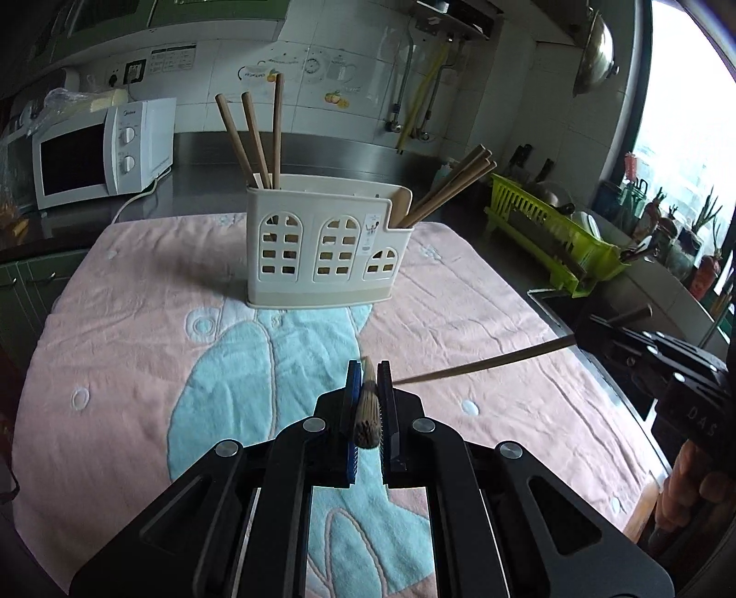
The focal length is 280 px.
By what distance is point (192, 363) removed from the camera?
230mm

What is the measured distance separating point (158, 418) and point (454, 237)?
2.125ft

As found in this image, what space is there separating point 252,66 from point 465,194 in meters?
0.937

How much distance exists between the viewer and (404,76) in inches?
33.61

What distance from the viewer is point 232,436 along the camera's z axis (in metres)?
0.191

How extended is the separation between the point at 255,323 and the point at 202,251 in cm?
17.6

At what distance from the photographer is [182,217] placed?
438mm

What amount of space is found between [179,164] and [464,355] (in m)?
1.047

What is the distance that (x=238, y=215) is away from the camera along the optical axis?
49.2 centimetres

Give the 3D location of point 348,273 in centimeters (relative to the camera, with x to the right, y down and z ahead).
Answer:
(-2.6, -2.8, 32.8)

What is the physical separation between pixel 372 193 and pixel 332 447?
1.039ft

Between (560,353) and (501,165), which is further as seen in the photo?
(501,165)

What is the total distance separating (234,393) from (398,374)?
6.50 inches

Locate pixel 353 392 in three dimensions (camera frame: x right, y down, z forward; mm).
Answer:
(-6, 34, 97)

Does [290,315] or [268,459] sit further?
[290,315]

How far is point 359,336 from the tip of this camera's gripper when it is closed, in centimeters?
19.0

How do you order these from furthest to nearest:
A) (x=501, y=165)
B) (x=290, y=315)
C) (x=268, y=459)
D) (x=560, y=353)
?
(x=501, y=165), (x=560, y=353), (x=290, y=315), (x=268, y=459)

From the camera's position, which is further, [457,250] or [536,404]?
[457,250]

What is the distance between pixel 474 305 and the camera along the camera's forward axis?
0.431 meters

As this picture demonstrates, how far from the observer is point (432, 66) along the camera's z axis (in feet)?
2.672

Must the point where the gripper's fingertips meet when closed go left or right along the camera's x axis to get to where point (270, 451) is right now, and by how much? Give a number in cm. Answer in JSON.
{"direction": "left", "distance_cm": 2.7}

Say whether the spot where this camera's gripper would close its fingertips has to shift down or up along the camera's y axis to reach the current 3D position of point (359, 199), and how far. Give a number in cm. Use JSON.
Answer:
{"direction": "up", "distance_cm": 13.1}

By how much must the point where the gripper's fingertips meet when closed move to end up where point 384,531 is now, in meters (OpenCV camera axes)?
(0.010, 0.142, 0.030)

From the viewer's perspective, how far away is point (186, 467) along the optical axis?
0.155m

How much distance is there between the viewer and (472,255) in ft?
1.936

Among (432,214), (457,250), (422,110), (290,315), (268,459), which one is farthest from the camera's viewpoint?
(422,110)

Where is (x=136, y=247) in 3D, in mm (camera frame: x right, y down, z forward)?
(-376, -80, 336)
